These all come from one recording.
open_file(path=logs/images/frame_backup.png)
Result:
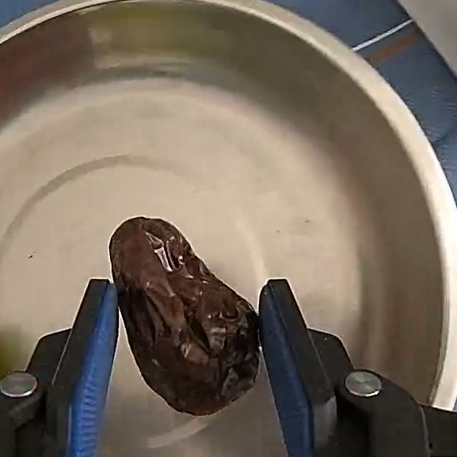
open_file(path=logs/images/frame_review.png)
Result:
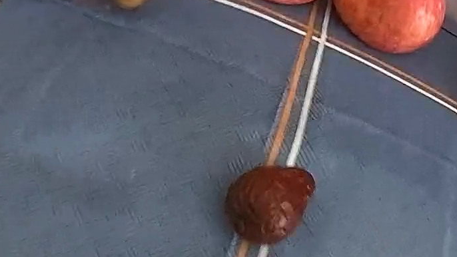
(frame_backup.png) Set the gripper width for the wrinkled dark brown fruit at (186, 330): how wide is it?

2.9 centimeters

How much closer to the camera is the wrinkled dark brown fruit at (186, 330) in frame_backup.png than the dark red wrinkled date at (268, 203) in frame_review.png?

6.3 centimeters

